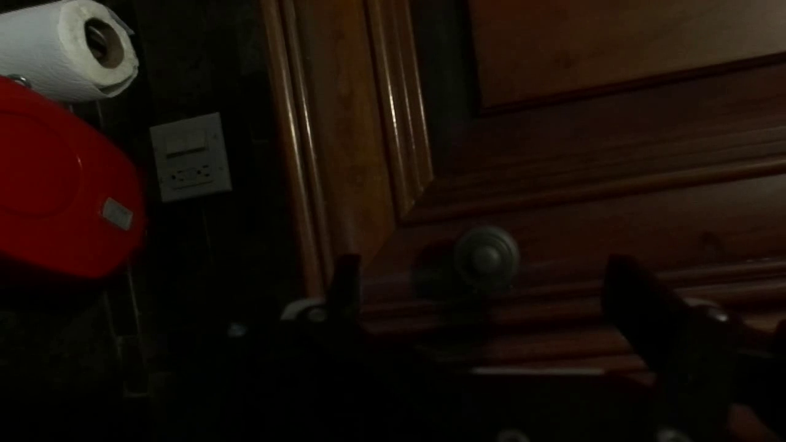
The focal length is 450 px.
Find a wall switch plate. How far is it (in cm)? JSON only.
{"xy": [190, 156], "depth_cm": 65.3}
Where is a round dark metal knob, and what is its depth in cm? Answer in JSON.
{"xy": [487, 258], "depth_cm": 18.5}
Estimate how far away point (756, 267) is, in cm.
19.0
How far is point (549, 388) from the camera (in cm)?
9.2
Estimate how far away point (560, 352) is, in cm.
20.5
